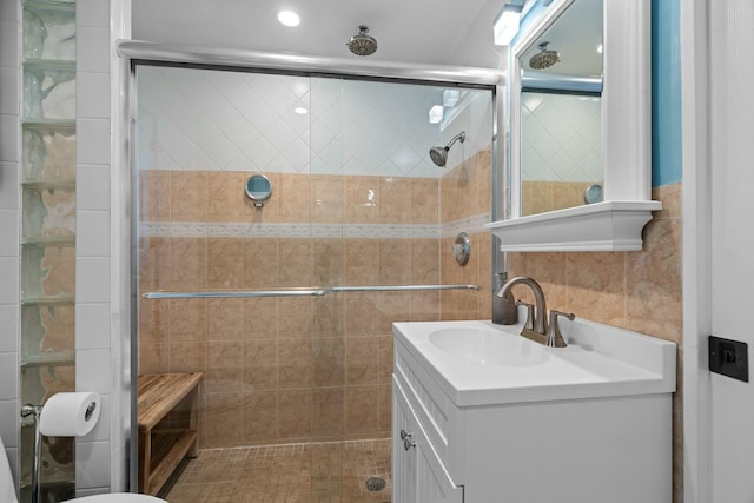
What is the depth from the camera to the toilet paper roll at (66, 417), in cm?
118.8
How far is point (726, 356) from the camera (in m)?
0.632
